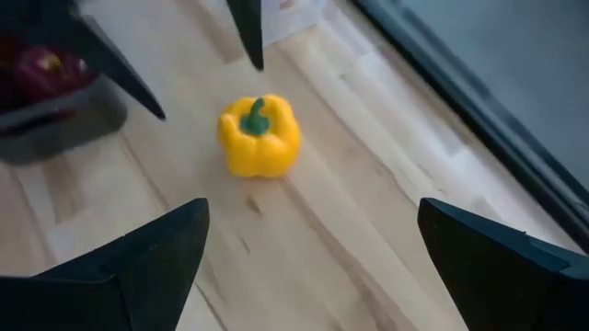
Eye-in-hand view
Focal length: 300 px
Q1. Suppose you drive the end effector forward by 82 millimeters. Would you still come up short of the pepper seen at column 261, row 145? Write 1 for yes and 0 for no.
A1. 1

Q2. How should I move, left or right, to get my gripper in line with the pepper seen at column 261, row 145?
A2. left

